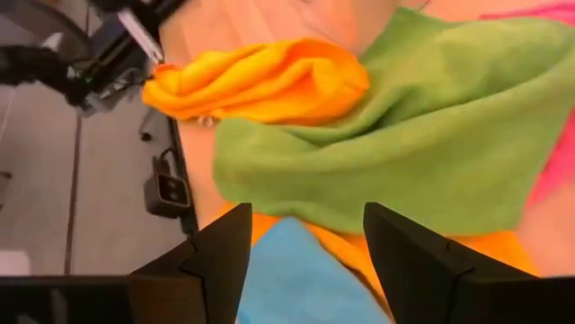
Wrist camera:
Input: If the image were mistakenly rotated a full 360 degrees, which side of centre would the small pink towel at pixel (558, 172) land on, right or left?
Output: right
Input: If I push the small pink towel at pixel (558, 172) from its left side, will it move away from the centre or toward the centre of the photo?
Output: away from the centre
